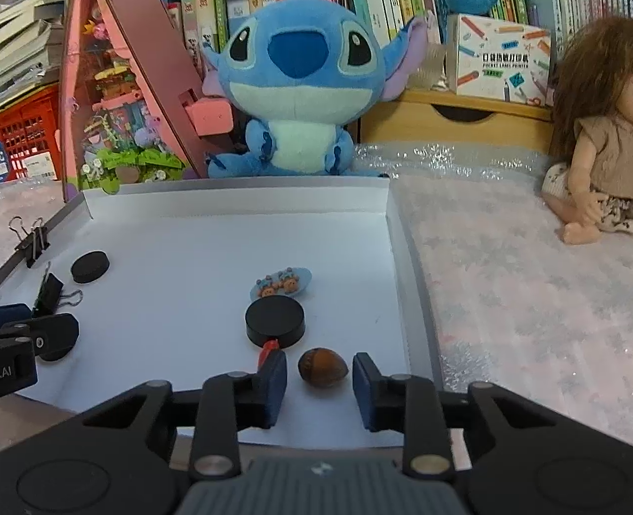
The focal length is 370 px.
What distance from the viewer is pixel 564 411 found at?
15.3 cm

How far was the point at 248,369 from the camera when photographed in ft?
0.62

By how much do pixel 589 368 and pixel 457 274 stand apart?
0.375 feet

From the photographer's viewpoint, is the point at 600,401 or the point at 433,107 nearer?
the point at 600,401

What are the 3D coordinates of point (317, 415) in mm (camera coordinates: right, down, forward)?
(1, 74, 164)

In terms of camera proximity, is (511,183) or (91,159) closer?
(91,159)

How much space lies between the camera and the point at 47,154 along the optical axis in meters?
0.41

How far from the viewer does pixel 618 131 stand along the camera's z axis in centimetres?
26.5

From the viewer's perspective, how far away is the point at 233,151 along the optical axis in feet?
1.20

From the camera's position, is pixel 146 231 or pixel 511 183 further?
pixel 511 183

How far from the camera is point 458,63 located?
0.35 meters

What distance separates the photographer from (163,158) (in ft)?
1.08

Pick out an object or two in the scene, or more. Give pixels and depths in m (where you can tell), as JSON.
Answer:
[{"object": "brown acorn", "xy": [321, 368], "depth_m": 0.171}, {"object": "black binder clip", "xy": [49, 293], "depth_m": 0.222}, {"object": "white tray", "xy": [393, 231]}, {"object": "black round cap", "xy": [276, 321], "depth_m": 0.202}]

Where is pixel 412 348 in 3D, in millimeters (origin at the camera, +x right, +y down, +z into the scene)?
(51, 48, 188)

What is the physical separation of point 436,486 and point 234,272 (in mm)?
220

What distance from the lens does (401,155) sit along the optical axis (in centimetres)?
38.3

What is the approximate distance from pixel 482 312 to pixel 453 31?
32.3 cm

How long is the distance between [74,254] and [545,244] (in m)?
0.41
